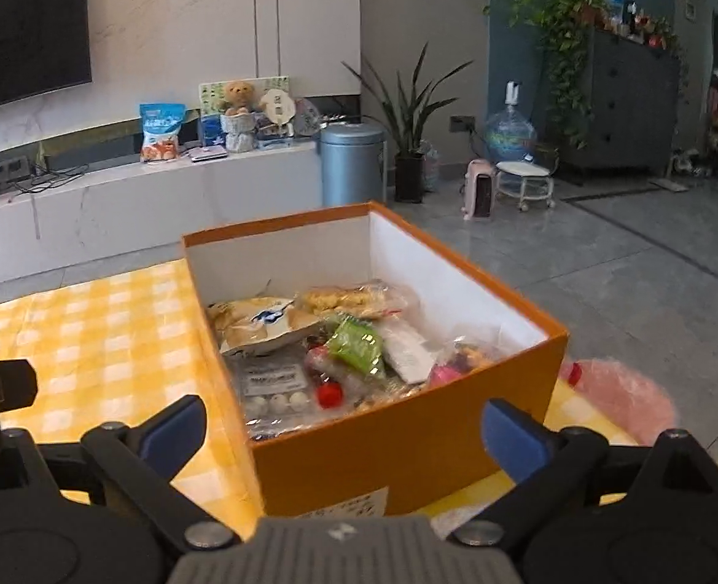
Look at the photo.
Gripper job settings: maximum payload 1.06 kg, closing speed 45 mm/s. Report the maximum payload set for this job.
1.06 kg
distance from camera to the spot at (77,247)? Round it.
5 feet
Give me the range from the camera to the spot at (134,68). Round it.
5 feet
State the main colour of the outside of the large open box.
The outside of the open box is orange.
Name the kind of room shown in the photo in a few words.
A living room
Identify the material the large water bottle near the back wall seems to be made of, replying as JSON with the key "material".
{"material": "plastic"}
